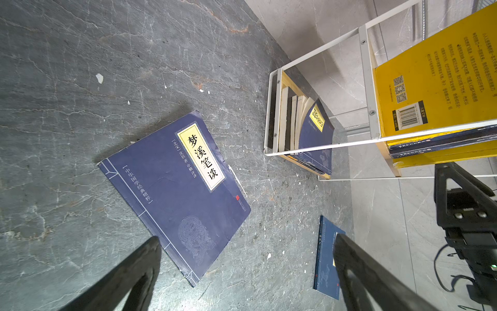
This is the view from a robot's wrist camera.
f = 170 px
<question>The navy book located at (169, 174) right of the gripper?</question>
<answer>No</answer>
<question>The yellow label located at (190, 136) right of the gripper?</question>
<answer>No</answer>
<question>how much further does the gripper need to advance to be level with the yellow label located at (190, 136)
No need to be exact. Spell it out.</question>
<answer>Seven inches</answer>
<question>If the end effector travels 2.3 inches straight along where it's pointed, does it stop short of the navy book located at (169, 174)?</question>
<answer>Yes</answer>
